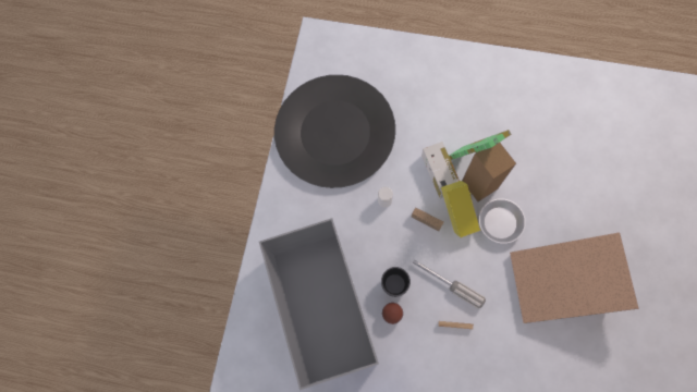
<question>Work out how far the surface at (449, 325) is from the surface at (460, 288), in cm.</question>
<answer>7.1</answer>
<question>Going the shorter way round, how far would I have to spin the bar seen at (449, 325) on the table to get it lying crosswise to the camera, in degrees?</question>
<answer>5</answer>
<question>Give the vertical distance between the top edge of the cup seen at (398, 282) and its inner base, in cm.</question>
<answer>4.1</answer>
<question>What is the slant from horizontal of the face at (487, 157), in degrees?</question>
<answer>1</answer>
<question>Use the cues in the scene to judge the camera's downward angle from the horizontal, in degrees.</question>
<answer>74</answer>
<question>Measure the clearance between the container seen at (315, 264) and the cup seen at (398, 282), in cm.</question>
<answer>4.8</answer>
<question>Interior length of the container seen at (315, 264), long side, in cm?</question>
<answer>24.9</answer>
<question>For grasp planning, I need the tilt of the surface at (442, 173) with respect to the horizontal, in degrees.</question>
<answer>0</answer>
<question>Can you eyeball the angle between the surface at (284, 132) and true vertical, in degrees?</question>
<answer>76</answer>
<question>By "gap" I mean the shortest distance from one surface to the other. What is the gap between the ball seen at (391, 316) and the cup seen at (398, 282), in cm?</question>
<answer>1.0</answer>
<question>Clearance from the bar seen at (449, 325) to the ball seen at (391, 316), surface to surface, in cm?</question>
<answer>6.7</answer>
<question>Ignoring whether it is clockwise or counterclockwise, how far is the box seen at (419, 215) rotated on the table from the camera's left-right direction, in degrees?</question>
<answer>29</answer>
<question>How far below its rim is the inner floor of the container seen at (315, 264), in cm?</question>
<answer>13.2</answer>
